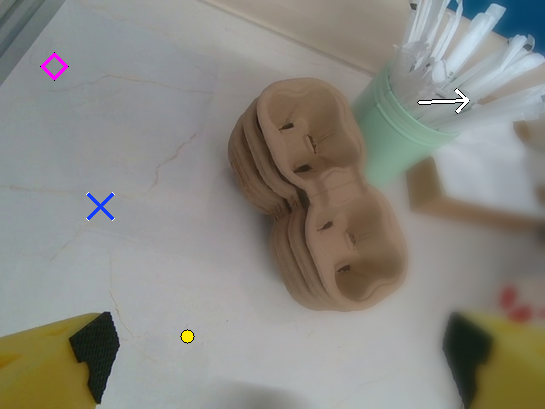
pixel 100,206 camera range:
33.8 cm
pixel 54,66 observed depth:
37.7 cm
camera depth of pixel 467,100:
32.9 cm
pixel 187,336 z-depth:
31.9 cm
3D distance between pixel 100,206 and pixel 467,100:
38.3 cm
